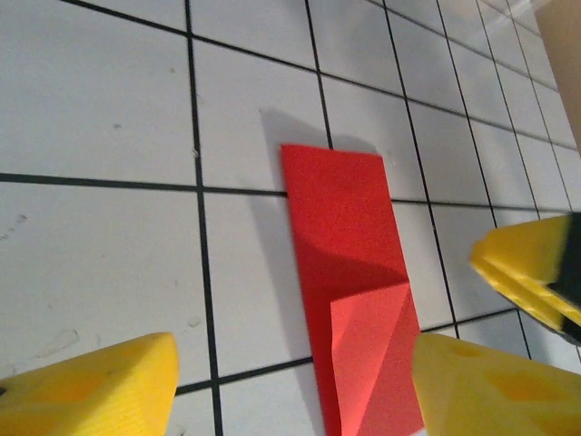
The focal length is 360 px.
Input: Which is at a greater distance from the camera, pixel (576, 235) or pixel (242, 33)?
[1] pixel (576, 235)
[2] pixel (242, 33)
Output: [2] pixel (242, 33)
Input: Which is at a greater distance from the camera, pixel (469, 94) or pixel (92, 344)?
[1] pixel (469, 94)
[2] pixel (92, 344)
Output: [1] pixel (469, 94)
Input: Which is at a greater distance from the camera, pixel (321, 285) or pixel (229, 282)?
[1] pixel (321, 285)
[2] pixel (229, 282)
Output: [1] pixel (321, 285)
Input: Pixel (185, 121) — depth?
[1] 20.3 centimeters
[2] 3.7 centimeters
[3] 11.5 centimeters
[4] 6.6 centimeters
Output: [1] 20.3 centimeters
Input: How far are pixel (185, 121) and pixel (576, 235) from each other?
[1] 66.0 centimeters
[2] 119.3 centimeters
[3] 36.5 centimeters
[4] 20.2 centimeters
Output: [4] 20.2 centimeters
